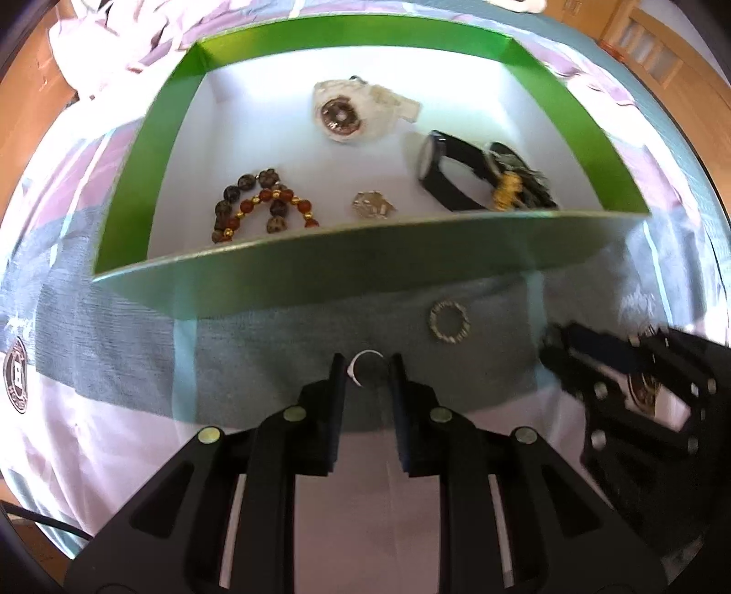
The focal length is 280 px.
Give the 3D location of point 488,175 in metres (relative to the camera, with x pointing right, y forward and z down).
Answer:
(0.082, 0.163, -0.076)

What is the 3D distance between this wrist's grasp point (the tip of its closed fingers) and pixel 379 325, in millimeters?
21

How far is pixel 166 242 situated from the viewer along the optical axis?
0.403 feet

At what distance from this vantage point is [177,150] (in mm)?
129

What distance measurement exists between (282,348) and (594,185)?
0.723ft

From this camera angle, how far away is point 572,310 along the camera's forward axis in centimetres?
14.7

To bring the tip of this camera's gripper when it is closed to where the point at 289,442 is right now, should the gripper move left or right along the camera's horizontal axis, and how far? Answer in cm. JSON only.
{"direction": "left", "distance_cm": 2.1}

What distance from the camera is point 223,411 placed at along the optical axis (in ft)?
0.398

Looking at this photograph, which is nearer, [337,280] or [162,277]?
[162,277]

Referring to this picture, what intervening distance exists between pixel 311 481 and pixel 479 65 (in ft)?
1.117

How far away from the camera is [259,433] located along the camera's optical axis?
0.220 feet

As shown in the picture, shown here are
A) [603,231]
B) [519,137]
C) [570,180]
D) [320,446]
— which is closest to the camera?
[320,446]

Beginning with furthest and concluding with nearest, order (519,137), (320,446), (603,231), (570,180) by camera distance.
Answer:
(519,137) > (570,180) > (603,231) > (320,446)

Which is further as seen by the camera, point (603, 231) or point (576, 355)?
point (576, 355)

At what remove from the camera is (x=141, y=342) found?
0.415 feet

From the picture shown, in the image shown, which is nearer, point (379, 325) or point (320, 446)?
point (320, 446)

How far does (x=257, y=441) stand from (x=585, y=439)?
127mm

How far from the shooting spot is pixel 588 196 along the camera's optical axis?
141mm

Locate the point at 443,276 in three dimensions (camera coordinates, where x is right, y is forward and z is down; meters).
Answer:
(0.038, 0.132, -0.007)

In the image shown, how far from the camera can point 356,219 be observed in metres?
0.156

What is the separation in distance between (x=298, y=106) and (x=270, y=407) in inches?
8.42

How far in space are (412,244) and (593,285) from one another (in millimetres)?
162

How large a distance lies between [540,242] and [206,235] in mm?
179

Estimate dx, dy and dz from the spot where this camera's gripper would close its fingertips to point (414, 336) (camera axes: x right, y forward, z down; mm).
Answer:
(25, 8, -12)

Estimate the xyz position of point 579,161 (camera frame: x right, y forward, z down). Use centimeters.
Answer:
(15.2, 14.0, -9.2)

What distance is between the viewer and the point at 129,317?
12.9 cm

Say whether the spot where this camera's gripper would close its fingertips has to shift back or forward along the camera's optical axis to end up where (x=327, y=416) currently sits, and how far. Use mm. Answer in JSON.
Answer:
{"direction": "back", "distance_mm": 51}
